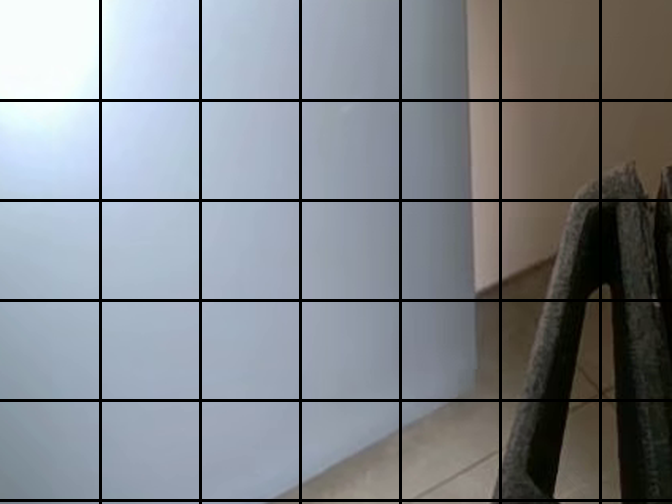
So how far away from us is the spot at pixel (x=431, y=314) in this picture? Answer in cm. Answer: 109.8
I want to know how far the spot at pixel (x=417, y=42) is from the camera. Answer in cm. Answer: 86.4
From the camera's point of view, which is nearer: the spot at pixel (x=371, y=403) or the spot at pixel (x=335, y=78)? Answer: spot at pixel (x=335, y=78)
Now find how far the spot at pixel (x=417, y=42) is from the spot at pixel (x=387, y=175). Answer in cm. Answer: 13.3
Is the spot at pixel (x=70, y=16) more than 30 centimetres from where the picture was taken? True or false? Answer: True
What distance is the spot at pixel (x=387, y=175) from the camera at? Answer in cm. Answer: 94.3
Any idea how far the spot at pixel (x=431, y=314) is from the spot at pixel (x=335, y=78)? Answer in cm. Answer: 33.6
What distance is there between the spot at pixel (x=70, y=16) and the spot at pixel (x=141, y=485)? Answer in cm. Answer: 50.3
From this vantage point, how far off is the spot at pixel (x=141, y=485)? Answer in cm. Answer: 105.9
